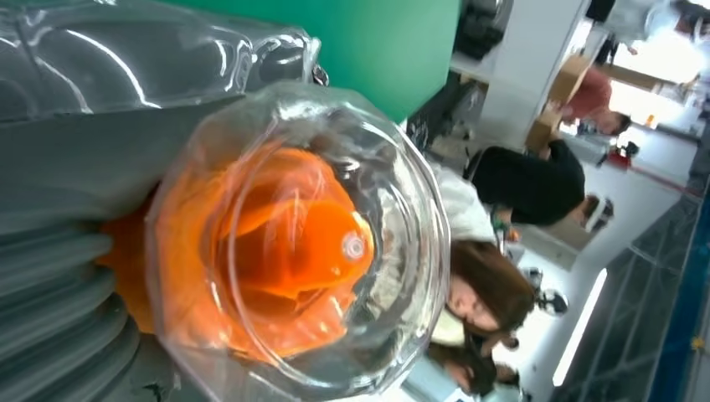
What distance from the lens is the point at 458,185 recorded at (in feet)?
3.07

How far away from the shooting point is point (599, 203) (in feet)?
5.45

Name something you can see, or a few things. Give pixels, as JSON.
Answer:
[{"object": "transparent cap", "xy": [294, 243]}]
